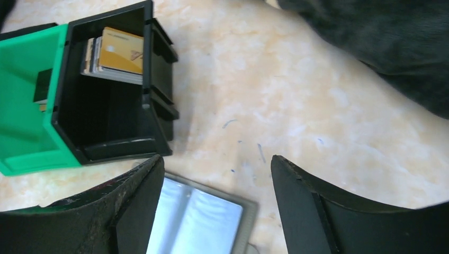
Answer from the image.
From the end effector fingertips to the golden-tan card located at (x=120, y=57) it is 21.6cm.
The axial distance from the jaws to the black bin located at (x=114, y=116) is 14.4cm.
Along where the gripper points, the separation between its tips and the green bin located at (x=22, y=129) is 12.7cm.
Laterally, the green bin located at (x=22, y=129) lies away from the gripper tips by 28.3cm to the left.
